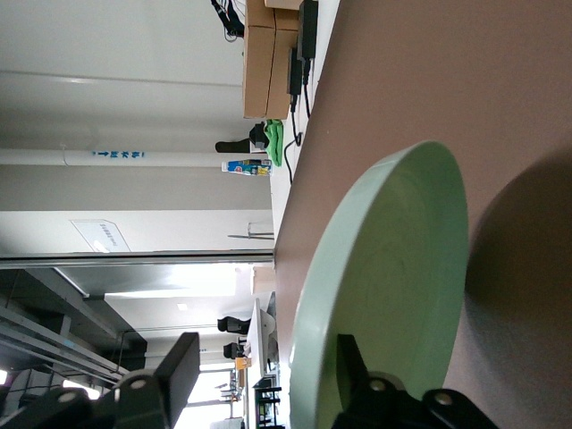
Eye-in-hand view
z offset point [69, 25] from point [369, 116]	1607 millimeters.
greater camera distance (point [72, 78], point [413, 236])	Point [72, 78].
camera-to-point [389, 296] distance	186 millimeters.
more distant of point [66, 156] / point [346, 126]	Point [66, 156].
